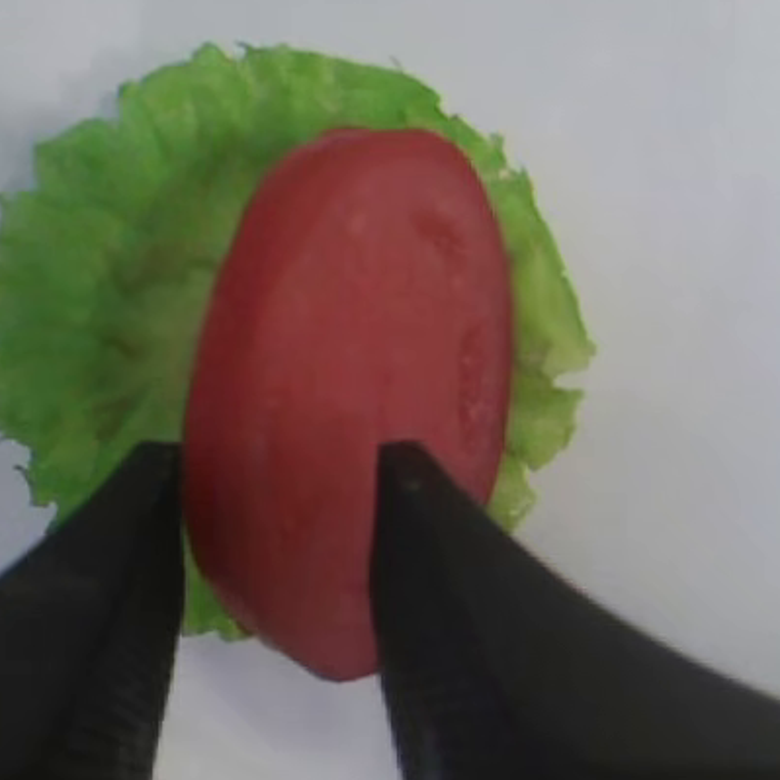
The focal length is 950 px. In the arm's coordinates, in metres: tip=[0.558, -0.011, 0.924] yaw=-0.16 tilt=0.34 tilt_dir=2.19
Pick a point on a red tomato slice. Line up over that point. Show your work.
Red tomato slice: at (354, 386)
Going straight down, the gripper lands at: (277, 513)
Gap right in the picture ≈ 0.010 m
Gap up in the picture ≈ 0.018 m
Picture right, in the arm's axes = (cos(yaw), sin(yaw)) = (cos(-0.16), sin(-0.16)) = (0.987, -0.159)
Picture up, in the arm's axes = (-sin(yaw), cos(yaw)) = (0.159, 0.987)
Move = gap right × picture right + gap up × picture up = 0.010 × (0.987, -0.159) + 0.018 × (0.159, 0.987) = (0.013, 0.016) m
Target = tip + move = (0.558, -0.011) + (0.013, 0.016) = (0.571, 0.005) m
Distance to move = √(0.013² + 0.016²) = 0.021 m
Lined up to begin with (within 0.02 m)? 0.021 ≥ 0.02, so no
